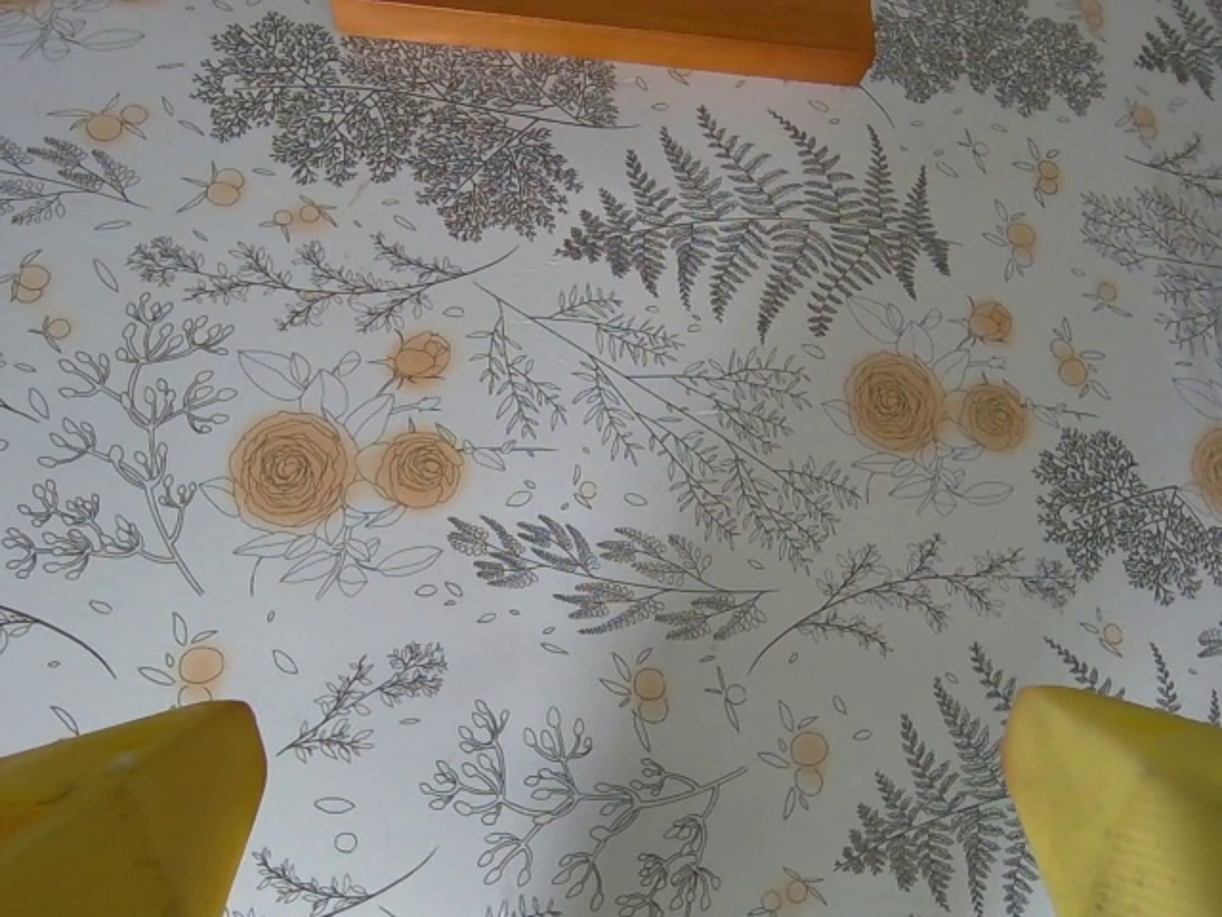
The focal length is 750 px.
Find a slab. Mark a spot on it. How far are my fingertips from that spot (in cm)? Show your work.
Where the fingertips would meet: at (631, 732), depth ≈ 9.4 cm
Slab: at (602, 29), depth ≈ 28.4 cm
Ahead = object depth − fingertip depth = 28.4 − 9.4 = 19.0 cm
Right of the fingertips ≈ -0.8 cm
Down from the fingertips ≈ -20.0 cm
Total distance = √(ahead² + right² + down²) = √(19.0² + (-0.8)² + (-20.0)²) = 27.6 cm
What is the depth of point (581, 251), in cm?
27.7
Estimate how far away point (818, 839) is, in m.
0.241
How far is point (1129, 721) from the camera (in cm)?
8.0
